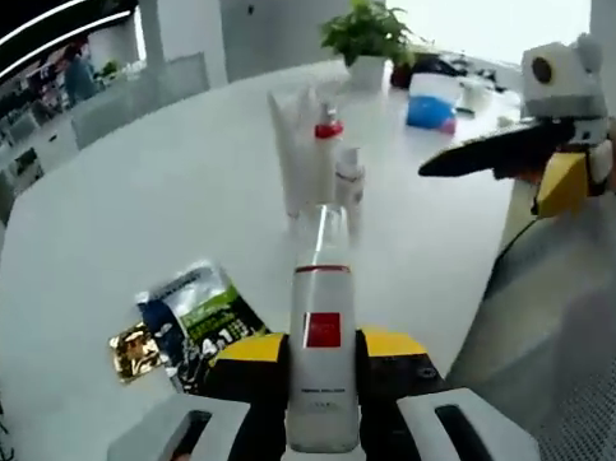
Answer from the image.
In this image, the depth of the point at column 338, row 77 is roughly 102.2 centimetres.
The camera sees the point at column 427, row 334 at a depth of 24.0 centimetres.
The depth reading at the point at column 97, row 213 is 41.6 centimetres.
